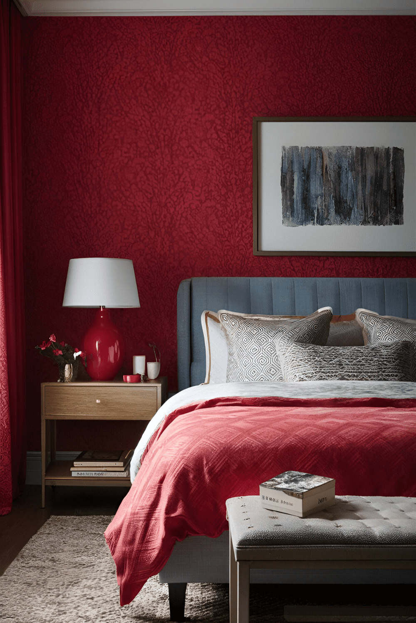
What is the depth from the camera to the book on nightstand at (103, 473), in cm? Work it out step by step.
Edges: (71, 474), (129, 471)
Physical span across the line of sight ≈ 32.0 cm
Span in pixels = √((129 − 71)² + (474 − 471)²) = 58 px
Focal length ≈ 520 px
Depth = focal length × physical span ÷ span in pixels = 520 × 32.0 ÷ 58 = 286.9 cm
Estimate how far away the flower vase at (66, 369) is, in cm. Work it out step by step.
Edges: (66, 361), (66, 382)
Physical span across the line of sight ≈ 12.1 cm
Span in pixels = 382 − 361 = 21 px
Depth = focal length × physical span ÷ span in pixels = 520 × 12.1 ÷ 21 = 299.6 cm
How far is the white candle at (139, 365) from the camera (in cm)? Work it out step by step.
Edges: (140, 355), (140, 374)
Physical span across the line of sight ≈ 11.5 cm
Span in pixels = 374 − 355 = 19 px
Depth = focal length × physical span ÷ span in pixels = 520 × 11.5 ÷ 19 = 314.7 cm
